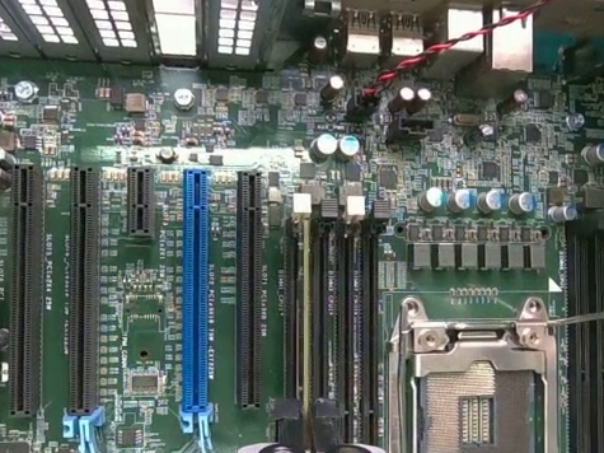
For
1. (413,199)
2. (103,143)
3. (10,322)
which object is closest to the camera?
(10,322)

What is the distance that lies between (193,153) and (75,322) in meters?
0.078

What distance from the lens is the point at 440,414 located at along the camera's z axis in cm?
20.3

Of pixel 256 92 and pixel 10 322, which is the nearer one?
pixel 10 322

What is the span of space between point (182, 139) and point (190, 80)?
2.4 cm

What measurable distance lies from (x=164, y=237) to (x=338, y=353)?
8.2 centimetres

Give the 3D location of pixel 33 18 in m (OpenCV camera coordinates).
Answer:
(-0.087, -0.067, 0.162)

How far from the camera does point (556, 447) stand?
21.2 centimetres

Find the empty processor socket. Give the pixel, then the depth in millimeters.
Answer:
[474, 405], 207 millimeters

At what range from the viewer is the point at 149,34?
0.176 m

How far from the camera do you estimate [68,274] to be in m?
0.184

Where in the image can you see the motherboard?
[144, 328]

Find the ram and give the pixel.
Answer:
[307,318]

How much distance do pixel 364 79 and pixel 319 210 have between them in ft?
0.206

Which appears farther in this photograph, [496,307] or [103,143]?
[496,307]

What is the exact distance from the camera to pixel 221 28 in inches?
6.79

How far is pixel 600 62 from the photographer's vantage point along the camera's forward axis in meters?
0.214

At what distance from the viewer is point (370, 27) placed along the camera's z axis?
20.0 cm

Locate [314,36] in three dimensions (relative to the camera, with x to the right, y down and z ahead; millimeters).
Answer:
(5, -75, 203)

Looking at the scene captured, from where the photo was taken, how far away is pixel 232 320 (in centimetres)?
19.4
